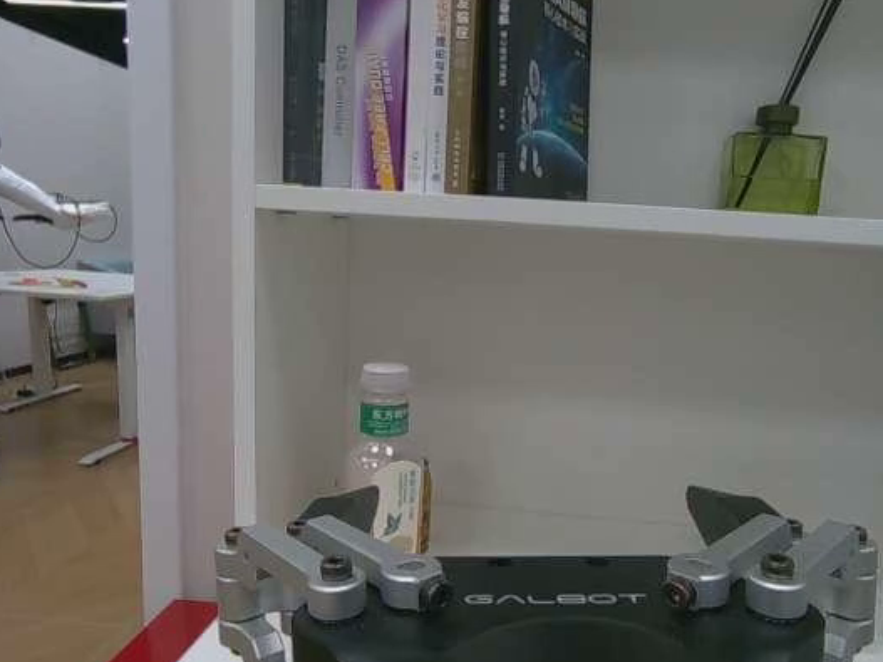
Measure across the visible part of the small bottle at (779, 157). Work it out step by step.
True size ~ 8.8 cm
Edge pixels: (728, 154), (823, 161)
Apparent size = sqrt((823 - 728)**2 + (161 - 154)**2) = 95 px
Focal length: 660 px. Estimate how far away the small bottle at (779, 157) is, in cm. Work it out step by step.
Depth = focal length * true size / apparent size = 660 * 8.8 / 95 = 61.1 cm
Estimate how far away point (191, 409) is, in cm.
77.1
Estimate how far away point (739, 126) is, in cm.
66.2
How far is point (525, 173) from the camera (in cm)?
53.2
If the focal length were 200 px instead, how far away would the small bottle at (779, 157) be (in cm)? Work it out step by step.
Depth = focal length * true size / apparent size = 200 * 8.8 / 95 = 18.5 cm
